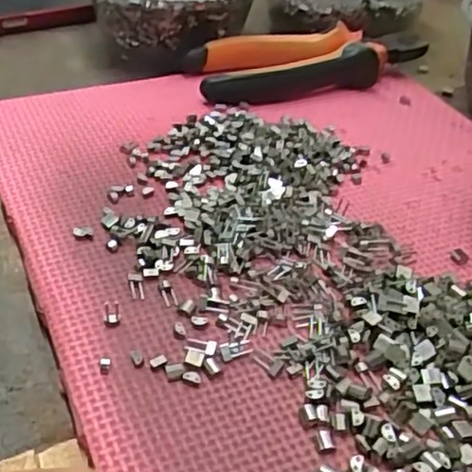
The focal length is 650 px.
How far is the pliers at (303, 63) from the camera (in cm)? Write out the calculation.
Opposite edges: (199, 82), (425, 52)
True span across the line of sight: about 14.2 cm
Apparent span = sqrt((425 - 199)^2 + (82 - 52)^2) = 228 px
Distance = focal length * true span / apparent span = 650 * 14.2 / 228 = 40.5 cm
